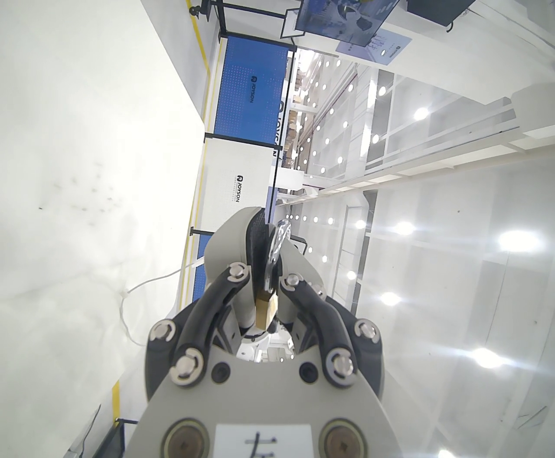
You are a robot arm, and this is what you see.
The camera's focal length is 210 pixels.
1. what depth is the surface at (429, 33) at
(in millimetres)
about 2079 millimetres
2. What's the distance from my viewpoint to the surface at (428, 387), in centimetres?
about 490.7 centimetres
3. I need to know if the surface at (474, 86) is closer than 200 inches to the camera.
yes
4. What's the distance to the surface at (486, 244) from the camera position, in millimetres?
about 4333 millimetres
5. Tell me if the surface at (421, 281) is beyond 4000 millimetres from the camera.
yes
